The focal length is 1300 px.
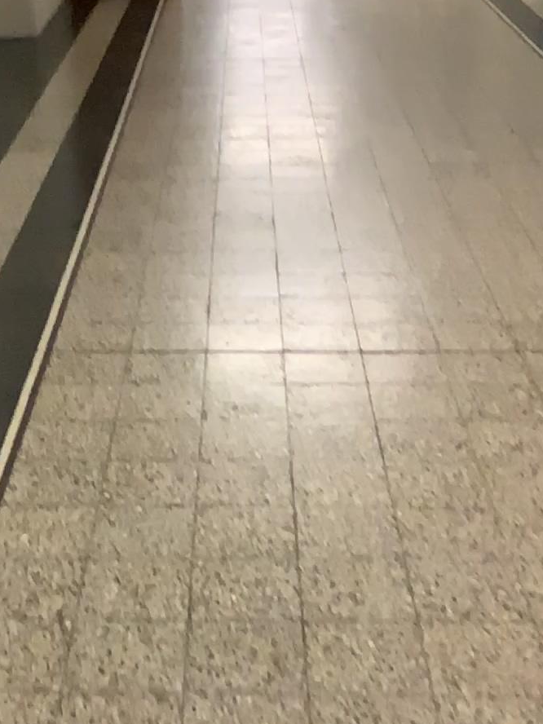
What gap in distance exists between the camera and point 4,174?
4752mm

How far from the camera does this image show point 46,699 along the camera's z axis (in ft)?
6.69

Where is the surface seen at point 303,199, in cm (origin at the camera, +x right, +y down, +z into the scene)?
(11, -56, 454)

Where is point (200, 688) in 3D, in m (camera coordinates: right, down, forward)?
(-0.12, 0.53, 2.07)

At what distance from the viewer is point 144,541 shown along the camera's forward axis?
8.14ft

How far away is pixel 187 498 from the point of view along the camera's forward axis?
8.67 feet

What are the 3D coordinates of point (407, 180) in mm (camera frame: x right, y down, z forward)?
(485, -647, 4750)

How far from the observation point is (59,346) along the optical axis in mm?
3355

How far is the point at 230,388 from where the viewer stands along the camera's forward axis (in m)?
3.14

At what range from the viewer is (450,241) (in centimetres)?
417

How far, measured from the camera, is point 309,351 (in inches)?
132

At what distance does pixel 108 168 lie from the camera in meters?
4.80

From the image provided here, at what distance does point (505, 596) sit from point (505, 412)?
77 cm
